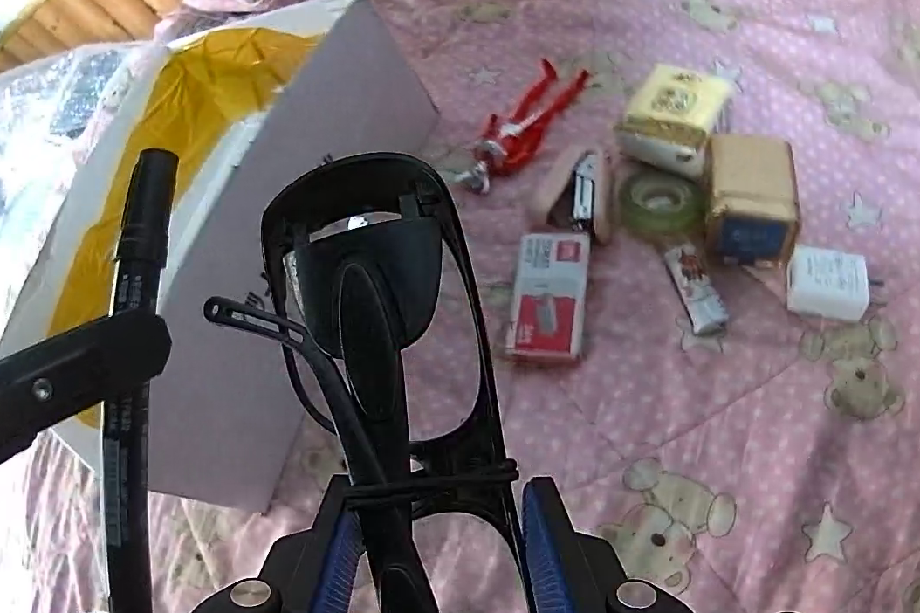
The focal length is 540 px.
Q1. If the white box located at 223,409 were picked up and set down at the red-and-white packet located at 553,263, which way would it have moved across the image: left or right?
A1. right

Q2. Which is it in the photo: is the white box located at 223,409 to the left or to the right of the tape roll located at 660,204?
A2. left

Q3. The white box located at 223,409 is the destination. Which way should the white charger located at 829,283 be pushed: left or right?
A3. left

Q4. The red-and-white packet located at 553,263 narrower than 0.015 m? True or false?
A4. false

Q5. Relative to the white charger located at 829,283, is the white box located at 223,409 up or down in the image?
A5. down

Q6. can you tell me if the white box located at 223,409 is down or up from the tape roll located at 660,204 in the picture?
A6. down

